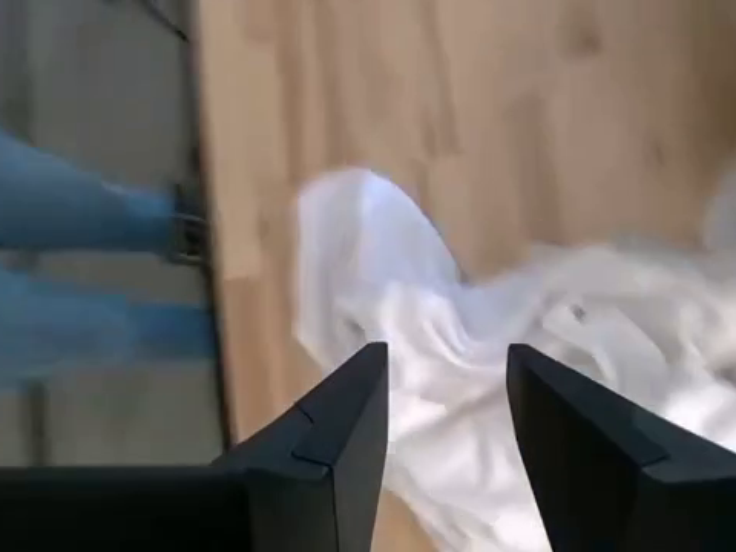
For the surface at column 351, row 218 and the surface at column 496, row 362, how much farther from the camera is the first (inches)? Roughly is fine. It's 4 inches farther away.
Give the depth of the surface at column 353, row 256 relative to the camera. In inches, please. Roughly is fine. I'd estimate 17 inches.
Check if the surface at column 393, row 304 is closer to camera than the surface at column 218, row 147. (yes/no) Yes.
